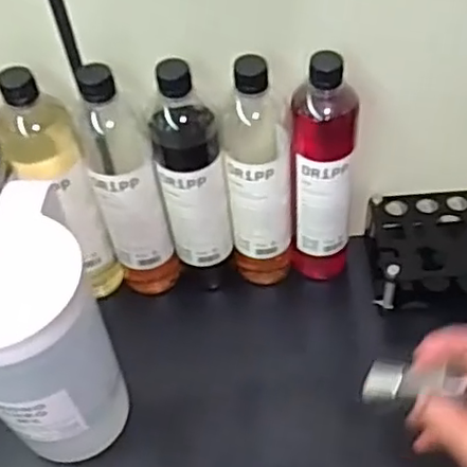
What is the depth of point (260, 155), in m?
0.656
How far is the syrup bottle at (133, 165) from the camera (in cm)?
68.7
